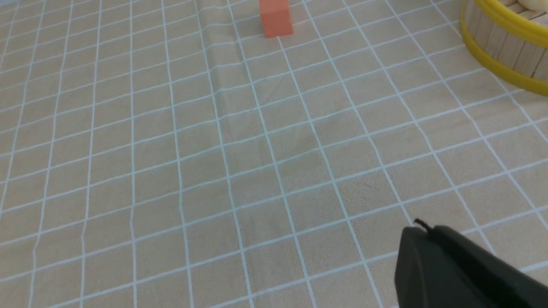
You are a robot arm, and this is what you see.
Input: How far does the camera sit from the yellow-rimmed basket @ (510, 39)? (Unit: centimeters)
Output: 36.1 cm
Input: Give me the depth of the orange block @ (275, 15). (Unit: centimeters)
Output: 46.1 cm
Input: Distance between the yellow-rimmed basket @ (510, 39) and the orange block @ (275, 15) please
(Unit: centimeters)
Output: 24.8 cm
